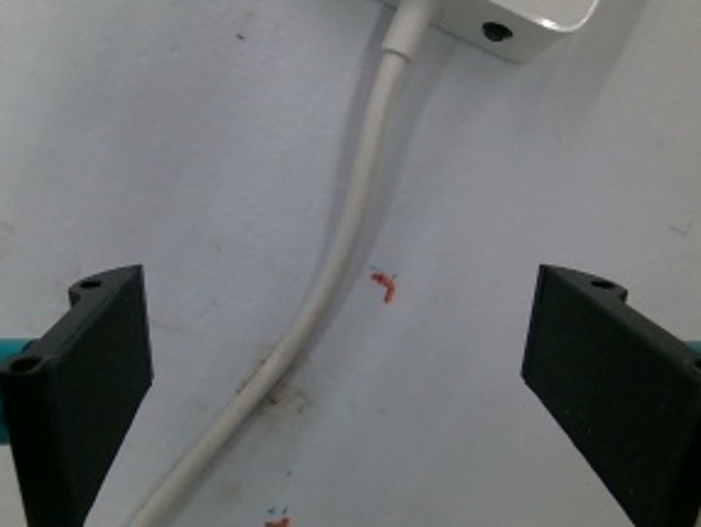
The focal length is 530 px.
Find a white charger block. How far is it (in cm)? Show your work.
Pixel: (513, 28)
Opposite edges: (439, 29), (579, 29)
Size in the image = 579 - 439 = 140 px
Physical size ≈ 4.1 cm
Depth = focal length · physical size / size in the image = 530 · 4.1 / 140 = 15.5 cm
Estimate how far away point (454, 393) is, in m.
0.190
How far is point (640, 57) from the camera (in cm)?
17.1
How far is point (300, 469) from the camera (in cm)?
19.4
